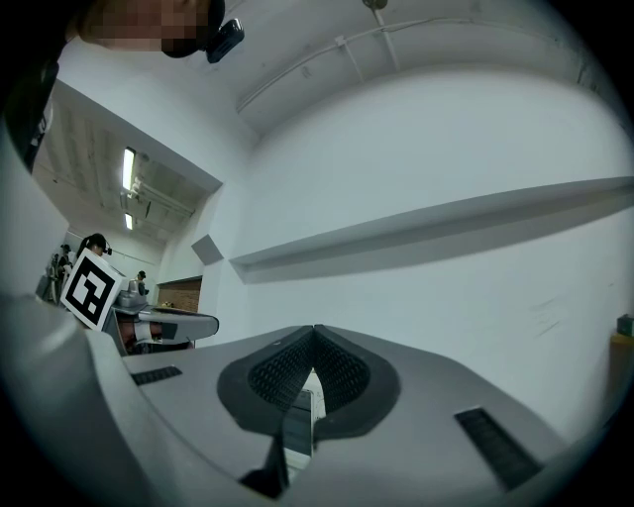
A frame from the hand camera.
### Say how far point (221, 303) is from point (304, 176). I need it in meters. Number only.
0.969

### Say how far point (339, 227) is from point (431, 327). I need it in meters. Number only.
0.517

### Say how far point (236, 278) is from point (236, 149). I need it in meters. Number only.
1.344

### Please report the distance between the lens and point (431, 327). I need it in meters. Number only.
0.427

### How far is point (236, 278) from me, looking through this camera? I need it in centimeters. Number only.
101.6

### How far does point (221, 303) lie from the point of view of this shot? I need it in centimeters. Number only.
87.5

